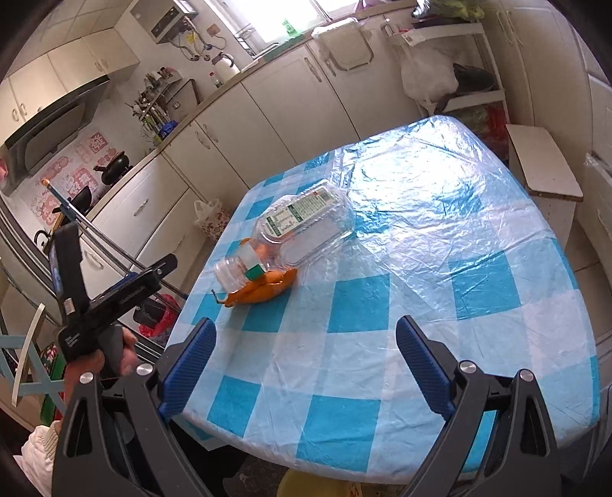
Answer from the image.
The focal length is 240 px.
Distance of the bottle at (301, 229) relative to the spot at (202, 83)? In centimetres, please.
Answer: Somewhere around 183.4 cm.
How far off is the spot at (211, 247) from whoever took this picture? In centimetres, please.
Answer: It's about 155.0 cm away.
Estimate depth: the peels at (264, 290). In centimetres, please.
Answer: Depth: 25.9 cm.
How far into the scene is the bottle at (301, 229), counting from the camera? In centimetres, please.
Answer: Depth: 23.5 cm.
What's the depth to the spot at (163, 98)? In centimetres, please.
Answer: 130.5 cm or so.
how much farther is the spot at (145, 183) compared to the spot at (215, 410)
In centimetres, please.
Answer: It's 94.9 cm deeper.
